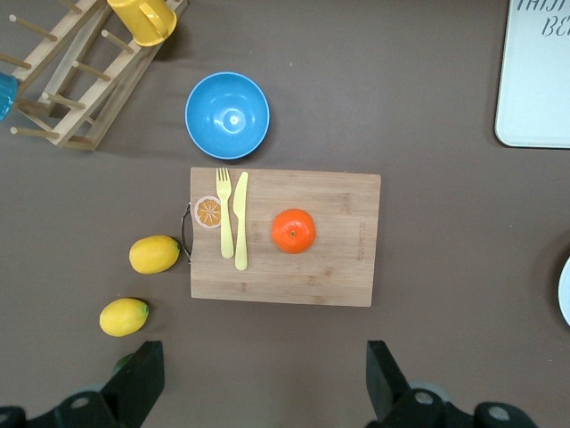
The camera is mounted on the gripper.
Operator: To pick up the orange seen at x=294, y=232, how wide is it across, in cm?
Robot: Maybe 7.1 centimeters.
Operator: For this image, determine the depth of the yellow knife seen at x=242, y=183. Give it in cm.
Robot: 59.7 centimeters from the camera.
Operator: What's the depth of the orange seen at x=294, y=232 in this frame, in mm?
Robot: 550 millimeters.
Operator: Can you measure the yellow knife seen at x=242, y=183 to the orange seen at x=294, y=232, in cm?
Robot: Around 13.0 centimeters, point to point.
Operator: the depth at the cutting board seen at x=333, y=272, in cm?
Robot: 61.6 centimeters from the camera.
